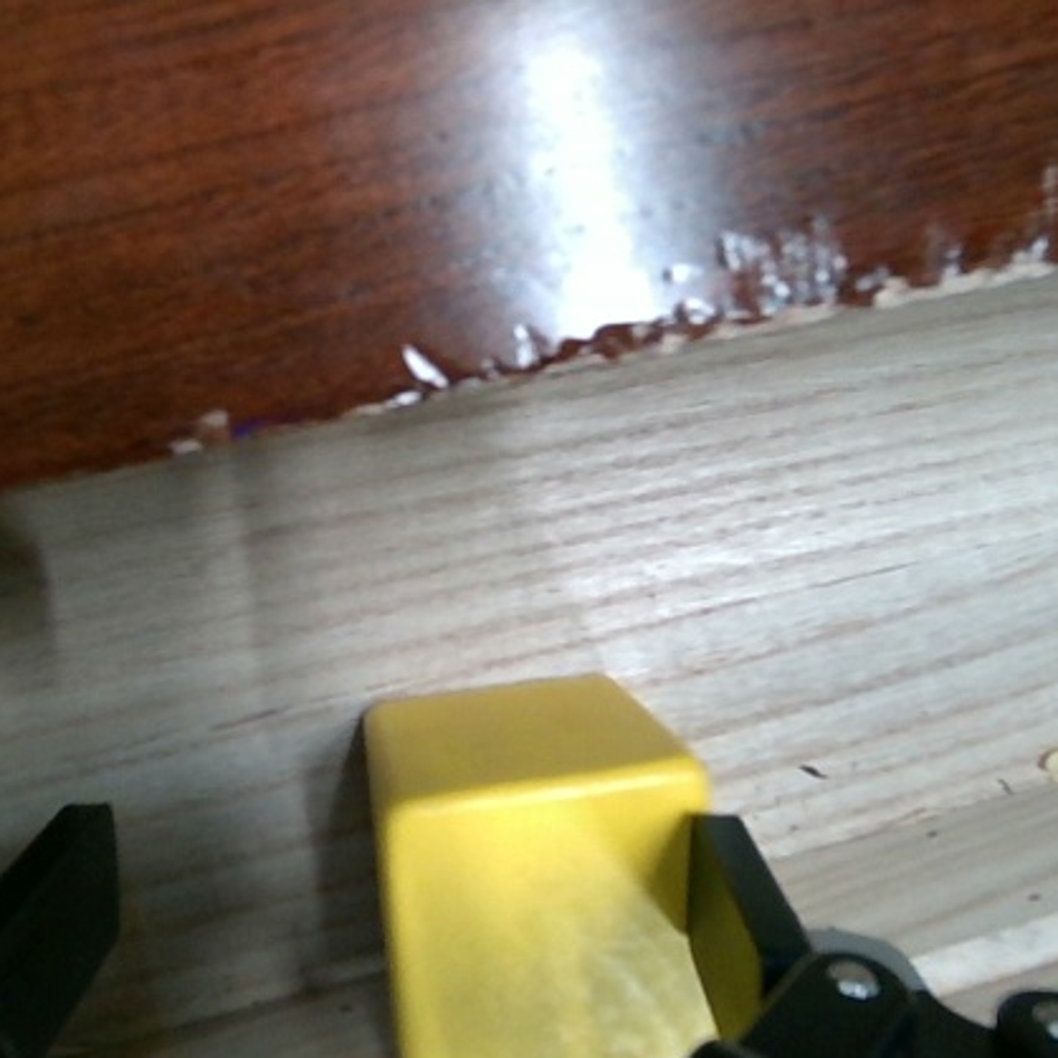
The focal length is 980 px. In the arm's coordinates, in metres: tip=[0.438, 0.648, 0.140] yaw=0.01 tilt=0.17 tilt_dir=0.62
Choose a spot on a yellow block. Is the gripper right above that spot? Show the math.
Yellow block: pixel (535, 803)
Spot straight below the gripper: (412, 836)
Offset right in the picture ≈ 0.014 m
Offset up in the picture ≈ 0.015 m
Picture right, in the arm's axes = (cos(yaw), sin(yaw)) = (cos(0.01), sin(0.01)) = (1.000, 0.010)
Picture up, in the arm's axes = (-sin(yaw), cos(yaw)) = (-0.010, 1.000)
Move = offset right × picture right + offset up × picture up = 0.014 × (1.000, 0.010) + 0.015 × (-0.010, 1.000) = (0.014, 0.015) m
New position = tip + move = (0.438, 0.648) + (0.014, 0.015) = (0.452, 0.663) m
Length of the move = √(0.014² + 0.015²) = 0.021 m
Lined up (within 0.02 m)? 0.021 ≥ 0.02, so no
